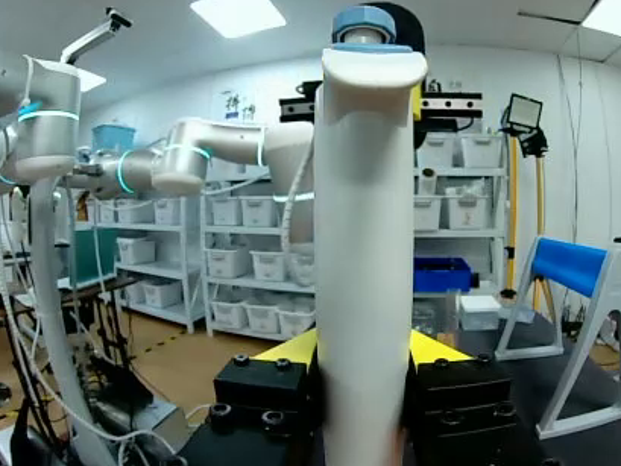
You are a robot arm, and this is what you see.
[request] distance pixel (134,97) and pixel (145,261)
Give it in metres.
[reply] 2.263 metres
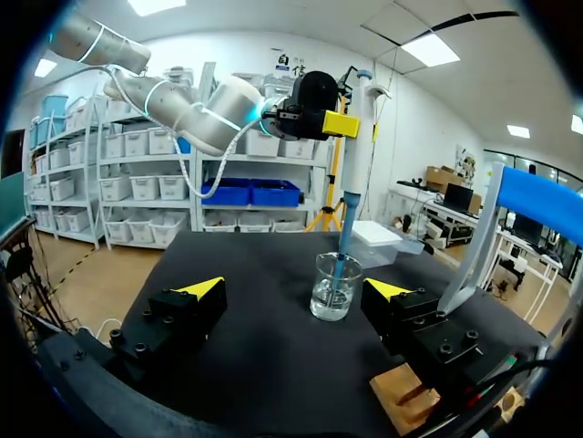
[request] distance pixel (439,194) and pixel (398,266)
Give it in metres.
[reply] 1.952 metres
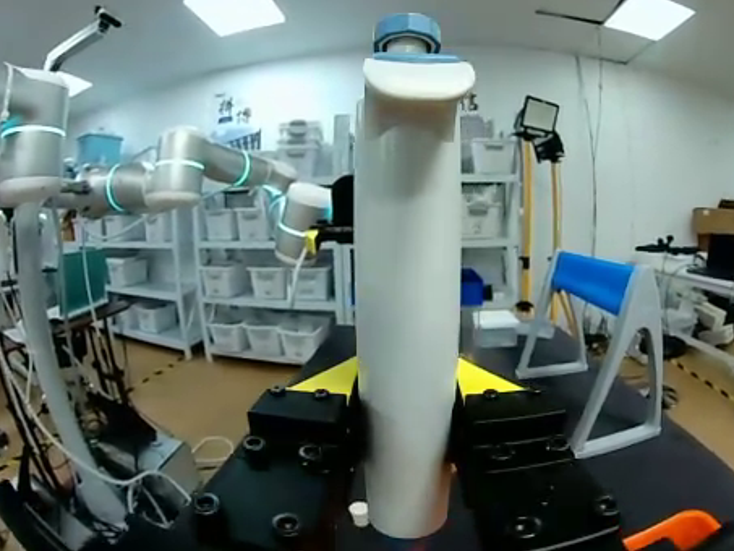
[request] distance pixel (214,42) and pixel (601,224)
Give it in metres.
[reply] 3.729 metres
